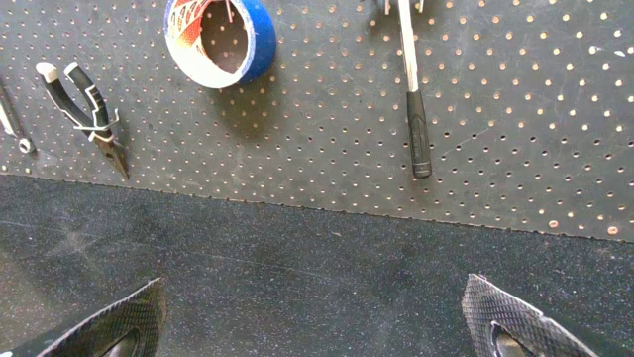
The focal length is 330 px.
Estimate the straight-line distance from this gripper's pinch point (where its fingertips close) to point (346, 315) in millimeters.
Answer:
188

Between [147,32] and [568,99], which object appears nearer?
[568,99]

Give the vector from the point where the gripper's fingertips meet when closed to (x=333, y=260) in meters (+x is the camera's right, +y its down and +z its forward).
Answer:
(0.018, 0.048, 0.225)

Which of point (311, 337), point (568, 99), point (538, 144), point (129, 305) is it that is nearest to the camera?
point (129, 305)

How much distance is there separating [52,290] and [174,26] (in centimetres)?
27.8

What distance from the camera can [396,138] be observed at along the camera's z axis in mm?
340

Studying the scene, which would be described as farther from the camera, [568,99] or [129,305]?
[568,99]

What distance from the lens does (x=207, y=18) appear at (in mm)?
333

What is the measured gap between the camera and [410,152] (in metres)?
0.343

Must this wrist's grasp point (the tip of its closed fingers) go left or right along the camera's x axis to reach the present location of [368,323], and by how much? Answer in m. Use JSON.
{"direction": "right", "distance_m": 0.042}

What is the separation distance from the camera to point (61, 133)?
45.6 centimetres

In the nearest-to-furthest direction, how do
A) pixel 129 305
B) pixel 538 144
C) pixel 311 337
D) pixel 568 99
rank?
pixel 129 305
pixel 311 337
pixel 568 99
pixel 538 144

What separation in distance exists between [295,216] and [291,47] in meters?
0.189

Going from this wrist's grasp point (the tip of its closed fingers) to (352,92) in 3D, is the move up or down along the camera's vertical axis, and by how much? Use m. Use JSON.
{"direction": "up", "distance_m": 0.121}

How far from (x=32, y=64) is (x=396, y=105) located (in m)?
0.462

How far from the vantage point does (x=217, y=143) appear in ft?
1.305

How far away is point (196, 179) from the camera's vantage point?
43.1cm

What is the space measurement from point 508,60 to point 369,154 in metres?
0.152

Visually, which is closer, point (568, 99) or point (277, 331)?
point (277, 331)

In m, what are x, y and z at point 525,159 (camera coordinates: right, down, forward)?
(0.207, -0.022, 0.317)

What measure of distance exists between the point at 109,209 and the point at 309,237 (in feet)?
0.902

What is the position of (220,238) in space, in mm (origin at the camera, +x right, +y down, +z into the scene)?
(-106, 64, 363)

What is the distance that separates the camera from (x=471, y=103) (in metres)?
0.308

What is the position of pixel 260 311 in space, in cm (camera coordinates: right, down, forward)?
(-4.7, 11.1, 27.5)

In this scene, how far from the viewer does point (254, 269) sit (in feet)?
1.048

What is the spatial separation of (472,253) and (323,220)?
0.527 feet

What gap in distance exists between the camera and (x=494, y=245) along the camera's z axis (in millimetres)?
329
